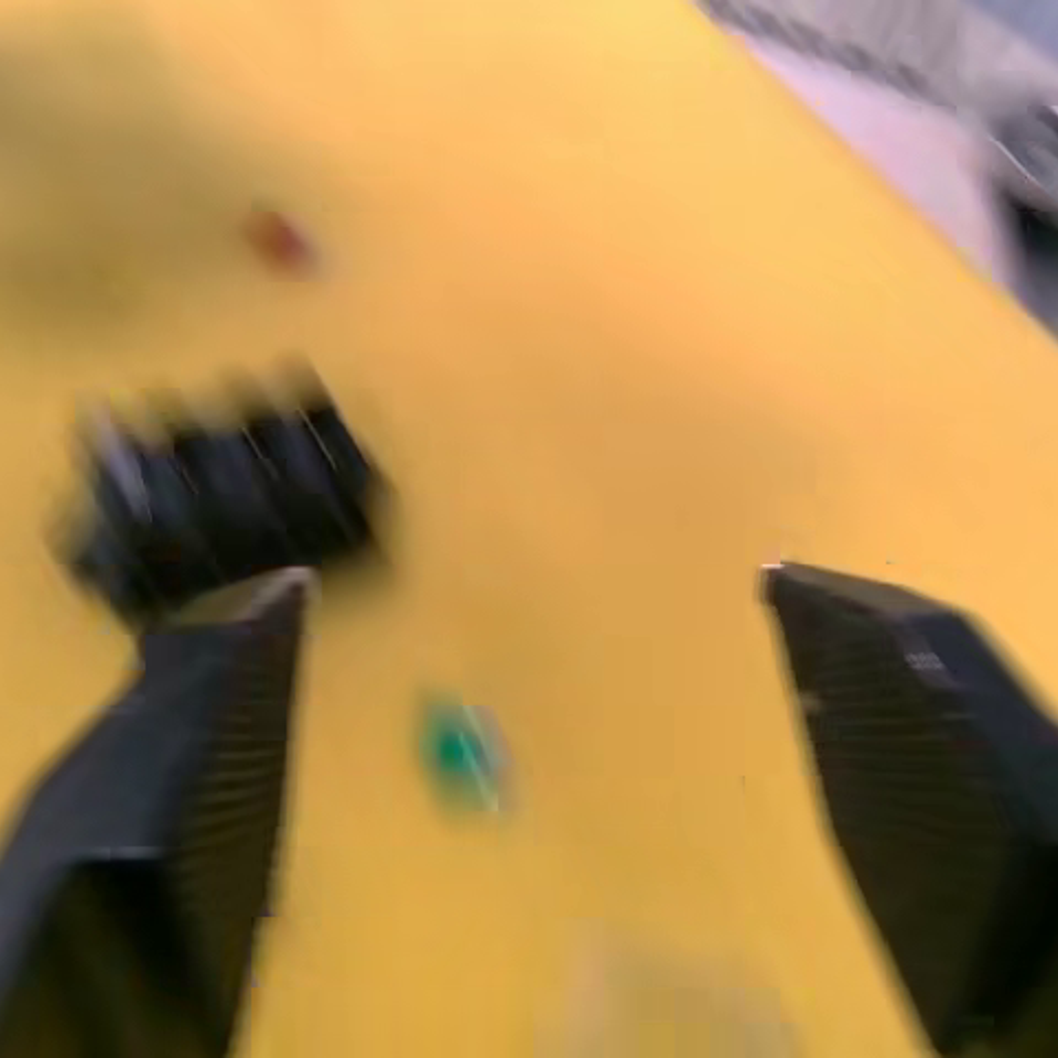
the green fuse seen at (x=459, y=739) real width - 1.7 cm.
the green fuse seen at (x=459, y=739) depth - 19.5 cm.
